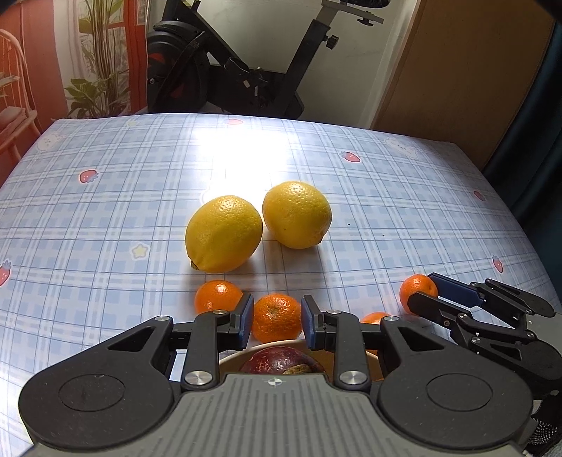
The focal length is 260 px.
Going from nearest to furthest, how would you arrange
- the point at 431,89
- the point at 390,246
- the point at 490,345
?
the point at 490,345 < the point at 390,246 < the point at 431,89

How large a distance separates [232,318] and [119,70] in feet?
3.356

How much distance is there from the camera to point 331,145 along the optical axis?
0.369m

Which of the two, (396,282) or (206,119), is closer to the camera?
(396,282)

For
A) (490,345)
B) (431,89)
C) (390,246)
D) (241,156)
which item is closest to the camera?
(490,345)

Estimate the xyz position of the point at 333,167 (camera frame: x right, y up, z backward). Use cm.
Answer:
(6.6, 8.8, -33.2)

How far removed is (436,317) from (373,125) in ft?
1.742

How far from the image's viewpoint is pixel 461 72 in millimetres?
387

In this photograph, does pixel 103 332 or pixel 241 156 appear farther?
pixel 241 156

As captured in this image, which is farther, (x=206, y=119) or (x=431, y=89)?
(x=431, y=89)

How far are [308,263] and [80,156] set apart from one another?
328mm

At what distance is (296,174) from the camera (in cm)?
30.8

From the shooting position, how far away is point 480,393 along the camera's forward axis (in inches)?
1.67

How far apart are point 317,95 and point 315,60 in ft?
0.586

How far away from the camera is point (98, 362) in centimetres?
5.5

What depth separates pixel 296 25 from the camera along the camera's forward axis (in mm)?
889

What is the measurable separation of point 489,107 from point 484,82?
61 mm

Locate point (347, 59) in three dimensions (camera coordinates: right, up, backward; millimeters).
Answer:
(288, 770, -954)

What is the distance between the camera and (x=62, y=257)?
0.184 metres

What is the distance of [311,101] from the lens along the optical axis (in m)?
1.158

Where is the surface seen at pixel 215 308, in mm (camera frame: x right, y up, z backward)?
(-43, -47, -162)

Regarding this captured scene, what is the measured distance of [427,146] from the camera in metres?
0.450

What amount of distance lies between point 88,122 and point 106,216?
25.4cm
